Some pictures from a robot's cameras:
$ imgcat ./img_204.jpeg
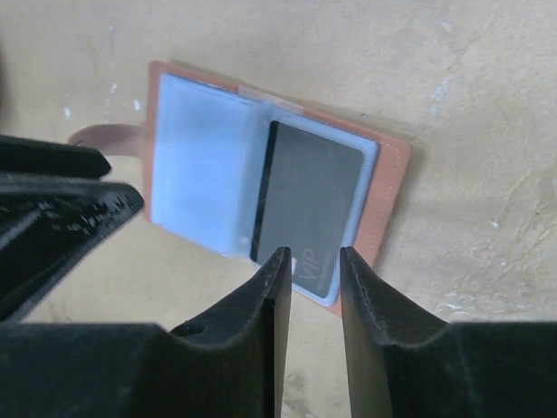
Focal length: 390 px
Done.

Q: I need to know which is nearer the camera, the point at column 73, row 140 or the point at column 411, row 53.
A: point at column 411, row 53
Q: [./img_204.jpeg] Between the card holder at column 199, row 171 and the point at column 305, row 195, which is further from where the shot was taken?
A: card holder at column 199, row 171
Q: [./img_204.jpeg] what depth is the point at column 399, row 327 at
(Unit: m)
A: 0.072
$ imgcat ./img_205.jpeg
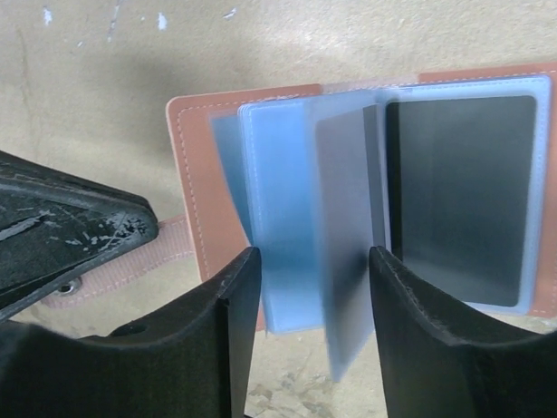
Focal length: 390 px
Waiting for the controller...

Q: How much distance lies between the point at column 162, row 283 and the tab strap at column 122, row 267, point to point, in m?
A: 0.100
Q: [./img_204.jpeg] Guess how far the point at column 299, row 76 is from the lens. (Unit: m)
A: 0.200
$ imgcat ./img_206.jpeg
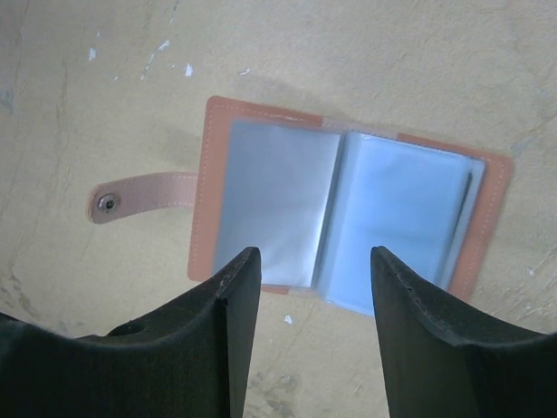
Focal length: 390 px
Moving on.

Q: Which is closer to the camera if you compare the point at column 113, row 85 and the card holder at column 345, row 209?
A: card holder at column 345, row 209
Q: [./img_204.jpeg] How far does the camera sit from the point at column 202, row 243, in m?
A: 0.251
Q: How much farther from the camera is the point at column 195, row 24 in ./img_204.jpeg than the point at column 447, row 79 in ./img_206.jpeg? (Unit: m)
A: 0.035
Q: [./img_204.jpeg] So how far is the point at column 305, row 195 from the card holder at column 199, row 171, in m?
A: 0.069
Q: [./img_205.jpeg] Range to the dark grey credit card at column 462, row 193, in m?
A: 0.148
